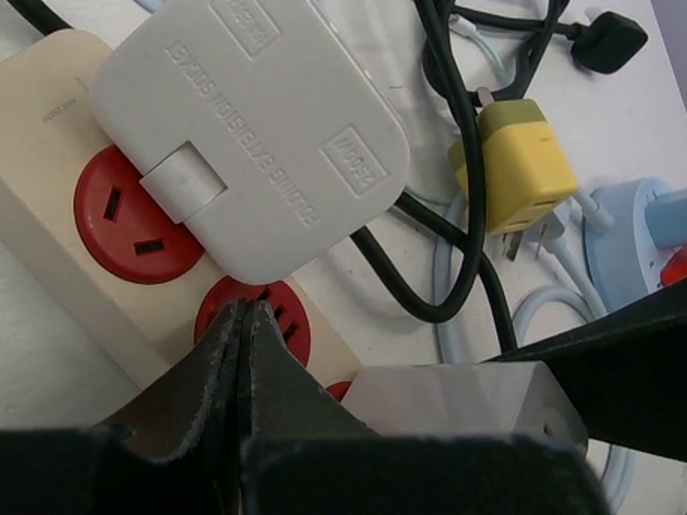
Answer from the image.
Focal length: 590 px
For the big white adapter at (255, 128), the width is two inches.
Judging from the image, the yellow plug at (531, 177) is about two inches long.
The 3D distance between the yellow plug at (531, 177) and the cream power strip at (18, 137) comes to seven inches.
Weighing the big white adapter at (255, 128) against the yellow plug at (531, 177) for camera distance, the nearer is the big white adapter.
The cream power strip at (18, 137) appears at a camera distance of five inches.
